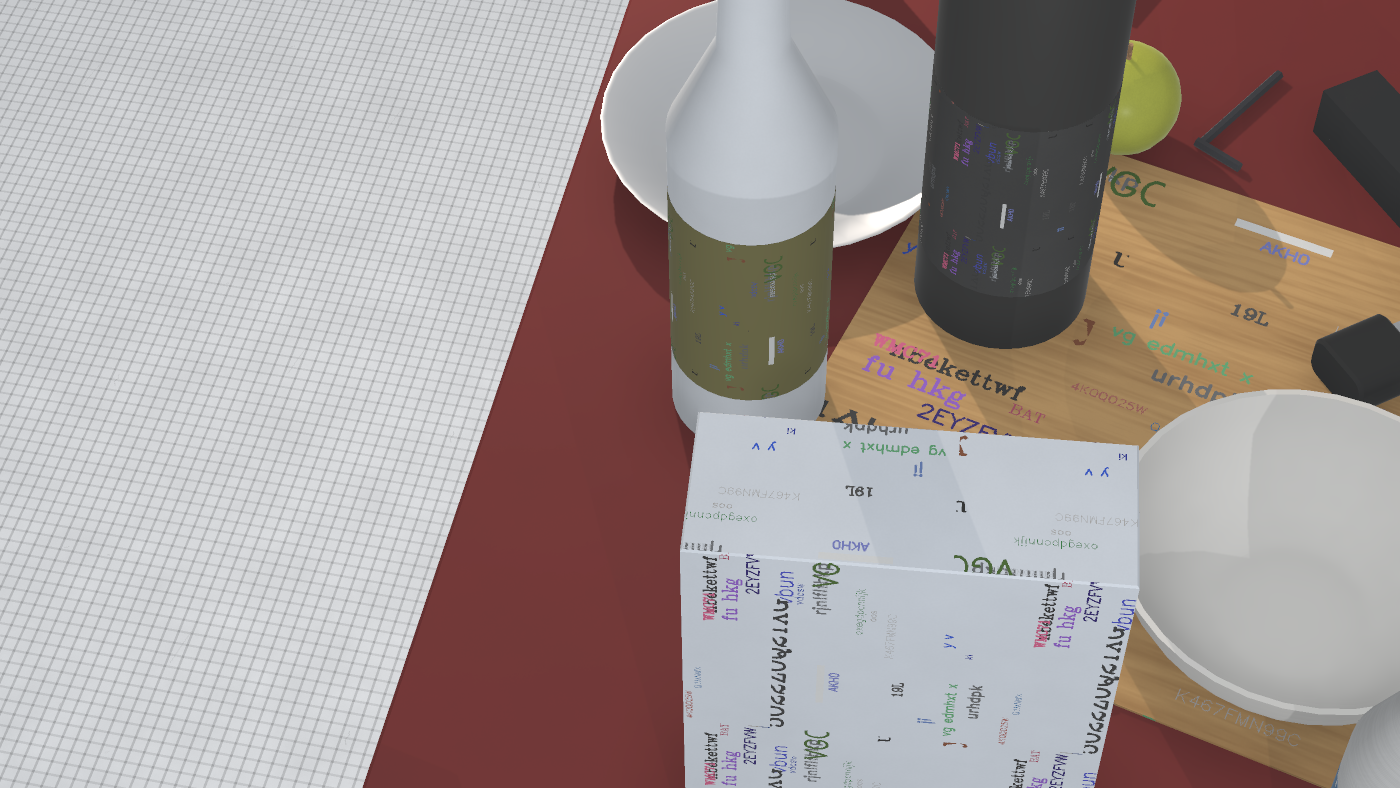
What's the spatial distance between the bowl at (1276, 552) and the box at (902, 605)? 32.0 cm
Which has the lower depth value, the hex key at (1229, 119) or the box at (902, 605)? The box
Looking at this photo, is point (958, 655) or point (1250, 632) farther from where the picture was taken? Point (1250, 632)
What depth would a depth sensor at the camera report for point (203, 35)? 266.8 cm
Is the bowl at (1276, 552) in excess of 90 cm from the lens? Yes
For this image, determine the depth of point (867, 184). 134.0 cm
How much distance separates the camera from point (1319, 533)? 119.4 cm
